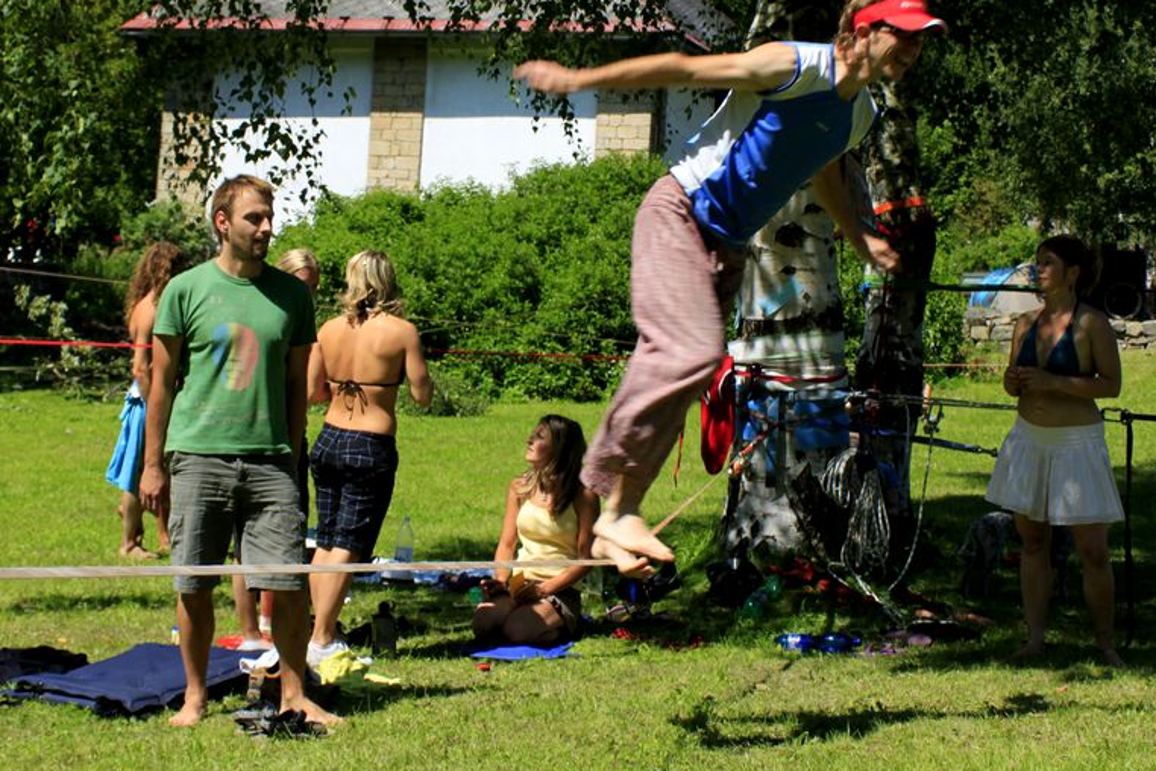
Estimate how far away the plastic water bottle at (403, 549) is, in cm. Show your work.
Opposite edges: (403, 516), (403, 582)
Actual size: about 38.3 cm
Size in the image = 582 - 516 = 66 px
Focal length: about 1630 px
Distance from the camera = focal length * actual size / size in the image = 1630 * 38.3 / 66 = 945.9 cm
